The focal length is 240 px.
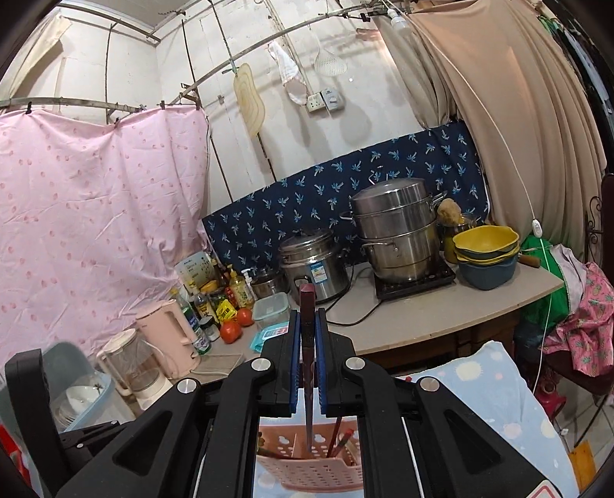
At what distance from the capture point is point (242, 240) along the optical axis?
124.9cm

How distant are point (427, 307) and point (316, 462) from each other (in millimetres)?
563

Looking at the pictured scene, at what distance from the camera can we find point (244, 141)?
3.901 feet

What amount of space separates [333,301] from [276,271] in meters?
0.377

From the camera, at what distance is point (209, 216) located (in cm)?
123.9

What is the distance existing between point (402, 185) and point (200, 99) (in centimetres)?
127.1

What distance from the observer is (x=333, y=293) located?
2.990 feet

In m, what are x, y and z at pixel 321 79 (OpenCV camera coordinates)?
(0.073, -0.882, 1.018)

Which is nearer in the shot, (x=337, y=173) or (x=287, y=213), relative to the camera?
(x=337, y=173)

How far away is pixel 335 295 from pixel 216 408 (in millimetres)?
876

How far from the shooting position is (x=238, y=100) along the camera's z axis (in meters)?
0.992

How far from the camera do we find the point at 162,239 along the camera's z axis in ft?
3.223

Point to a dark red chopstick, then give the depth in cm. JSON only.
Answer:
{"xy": [308, 347], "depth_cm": 11.4}

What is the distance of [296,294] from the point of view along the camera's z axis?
923 millimetres

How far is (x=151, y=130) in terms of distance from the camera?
0.892 metres

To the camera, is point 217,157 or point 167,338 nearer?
point 167,338

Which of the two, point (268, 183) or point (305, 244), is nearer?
point (305, 244)

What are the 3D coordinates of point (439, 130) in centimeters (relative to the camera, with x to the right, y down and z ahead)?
(58.9, -53.6, 86.1)

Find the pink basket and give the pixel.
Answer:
(307,466)
